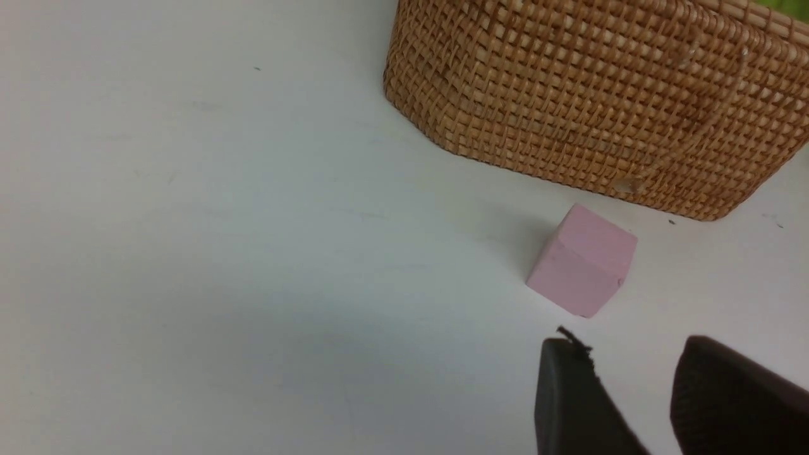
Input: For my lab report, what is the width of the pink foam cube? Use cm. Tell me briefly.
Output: Something like 3.6 cm.
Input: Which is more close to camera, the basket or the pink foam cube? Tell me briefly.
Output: Should be the pink foam cube.
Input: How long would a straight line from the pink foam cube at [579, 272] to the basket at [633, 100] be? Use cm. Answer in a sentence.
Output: I'd say 10.7 cm.
